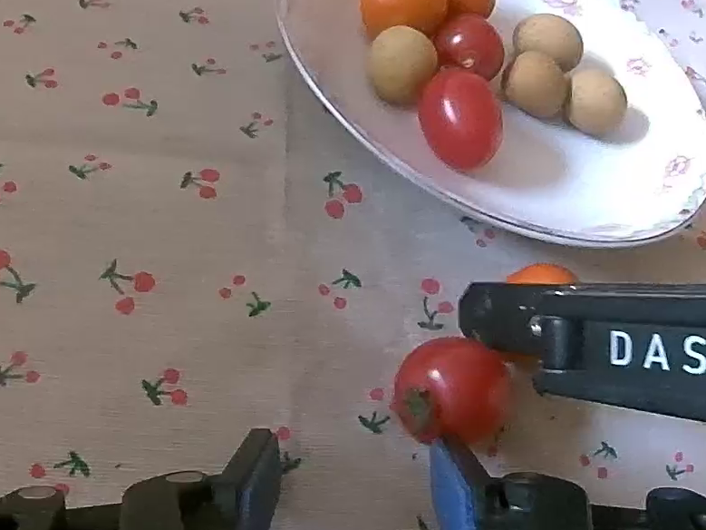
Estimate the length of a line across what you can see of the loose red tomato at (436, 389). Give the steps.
Real span ≈ 3.1 cm
Edges: (394, 389), (510, 391)
Span in pixels = √((510 − 394)² + (391 − 389)²) = 116 px
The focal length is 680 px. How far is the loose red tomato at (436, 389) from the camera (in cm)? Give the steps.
Depth = focal length × real span ÷ span in pixels = 680 × 3.1 ÷ 116 = 18.2 cm
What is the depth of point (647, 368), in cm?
10.5
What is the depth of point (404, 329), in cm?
20.8
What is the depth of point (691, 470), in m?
0.215
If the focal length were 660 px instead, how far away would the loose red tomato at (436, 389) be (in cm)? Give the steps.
Depth = focal length × real span ÷ span in pixels = 660 × 3.1 ÷ 116 = 17.6 cm
